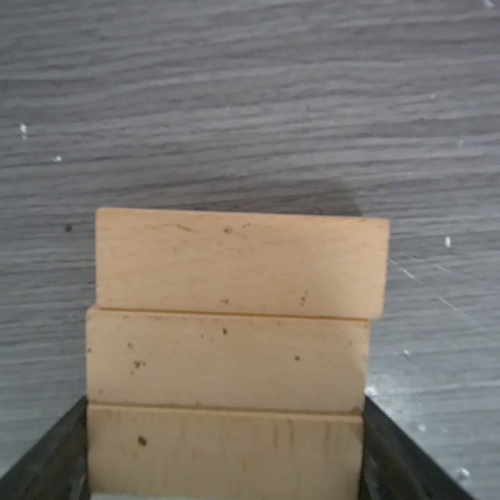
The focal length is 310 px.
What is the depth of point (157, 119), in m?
0.089
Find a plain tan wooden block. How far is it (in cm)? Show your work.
Location: (177, 260)
Edge pixels: (239, 312), (243, 214)
Size in pixels = sqrt((243 - 239)^2 + (312 - 214)^2) = 98 px
Real size ≈ 2.3 cm
Distance = focal length * real size / size in pixels = 310 * 2.3 / 98 = 7.3 cm
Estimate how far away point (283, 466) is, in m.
0.077
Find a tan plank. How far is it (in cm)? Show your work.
Location: (162, 359)
Edge pixels: (86, 354), (366, 367)
Size in pixels = sqrt((366 - 86)^2 + (367 - 354)^2) = 280 px
Real size ≈ 7.0 cm
Distance = focal length * real size / size in pixels = 310 * 7.0 / 280 = 7.8 cm
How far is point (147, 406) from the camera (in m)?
0.077
